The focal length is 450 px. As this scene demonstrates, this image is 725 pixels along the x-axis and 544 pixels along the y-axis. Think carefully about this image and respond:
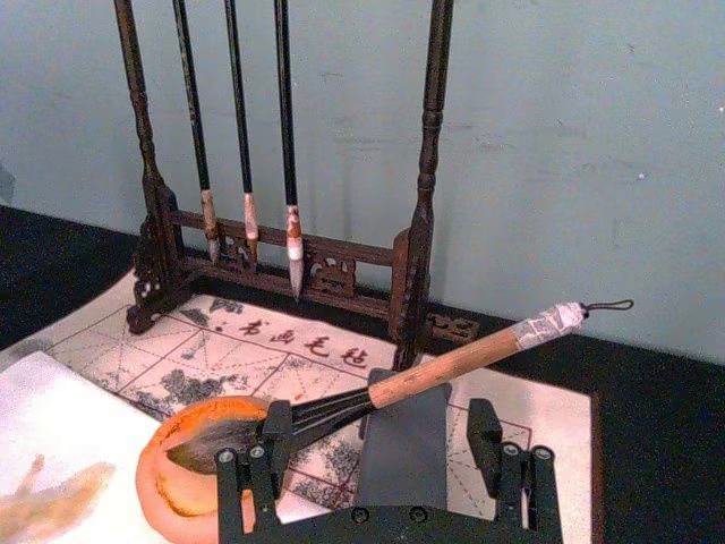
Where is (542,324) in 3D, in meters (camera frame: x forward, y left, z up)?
(0.213, -0.087, -0.025)

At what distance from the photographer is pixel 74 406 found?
13.14 inches

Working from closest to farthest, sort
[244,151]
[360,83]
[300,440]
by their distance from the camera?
[300,440]
[244,151]
[360,83]

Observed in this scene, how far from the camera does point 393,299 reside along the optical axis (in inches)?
13.38

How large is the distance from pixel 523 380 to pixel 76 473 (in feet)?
1.08

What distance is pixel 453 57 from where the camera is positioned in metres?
0.37

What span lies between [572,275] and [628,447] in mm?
159

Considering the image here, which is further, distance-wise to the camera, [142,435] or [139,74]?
[139,74]

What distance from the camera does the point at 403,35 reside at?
382 millimetres

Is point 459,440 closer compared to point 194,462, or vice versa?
point 194,462

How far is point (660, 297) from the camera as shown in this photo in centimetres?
38.9

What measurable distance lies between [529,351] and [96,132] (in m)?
0.60

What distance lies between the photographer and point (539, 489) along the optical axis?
0.13 metres

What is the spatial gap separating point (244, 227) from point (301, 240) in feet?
0.20

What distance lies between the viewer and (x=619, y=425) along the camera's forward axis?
325 mm

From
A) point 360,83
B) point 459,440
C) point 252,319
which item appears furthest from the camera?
point 252,319

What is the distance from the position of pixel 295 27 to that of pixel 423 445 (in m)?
0.39

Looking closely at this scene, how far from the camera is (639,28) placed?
31.6cm

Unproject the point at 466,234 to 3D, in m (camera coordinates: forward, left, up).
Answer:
(0.439, -0.104, 0.038)

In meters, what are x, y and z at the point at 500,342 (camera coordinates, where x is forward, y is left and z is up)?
(0.219, -0.069, -0.035)

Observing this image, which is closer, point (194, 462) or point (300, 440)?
point (300, 440)

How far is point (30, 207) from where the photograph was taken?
735 millimetres

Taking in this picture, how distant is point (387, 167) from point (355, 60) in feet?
0.33
